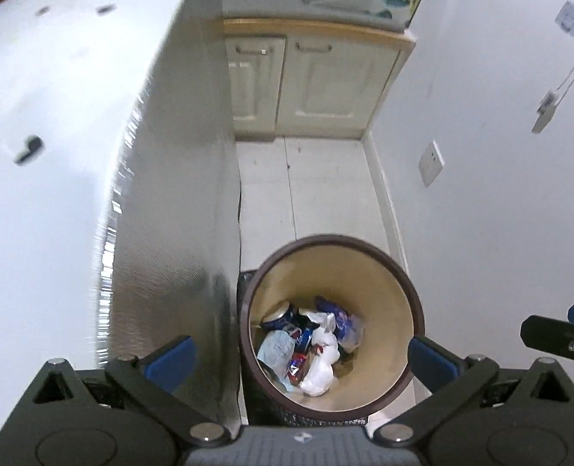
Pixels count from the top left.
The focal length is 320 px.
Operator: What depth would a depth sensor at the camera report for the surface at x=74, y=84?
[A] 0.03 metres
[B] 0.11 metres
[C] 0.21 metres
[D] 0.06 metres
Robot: [C] 0.21 metres
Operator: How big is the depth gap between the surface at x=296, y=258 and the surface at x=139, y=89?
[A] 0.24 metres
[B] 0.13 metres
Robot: [A] 0.24 metres
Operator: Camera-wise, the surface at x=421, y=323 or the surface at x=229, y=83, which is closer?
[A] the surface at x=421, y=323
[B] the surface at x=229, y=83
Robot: [A] the surface at x=421, y=323
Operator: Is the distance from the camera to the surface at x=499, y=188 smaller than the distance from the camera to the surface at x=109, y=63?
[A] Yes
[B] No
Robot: [B] No
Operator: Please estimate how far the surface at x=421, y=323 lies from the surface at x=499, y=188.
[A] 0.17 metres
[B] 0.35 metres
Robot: [B] 0.35 metres
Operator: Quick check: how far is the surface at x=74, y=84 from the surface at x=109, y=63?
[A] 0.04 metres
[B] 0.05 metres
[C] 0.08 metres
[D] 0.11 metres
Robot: [A] 0.04 metres
